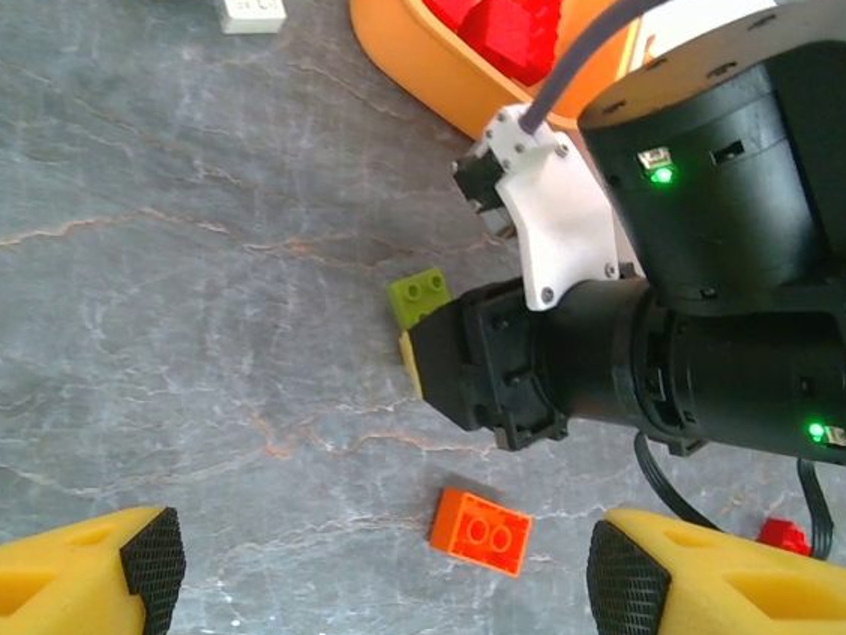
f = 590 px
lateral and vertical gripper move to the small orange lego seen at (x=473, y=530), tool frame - right 4.6 centimeters; down 16.4 centimeters
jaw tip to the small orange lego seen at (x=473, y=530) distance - 23.5 centimeters
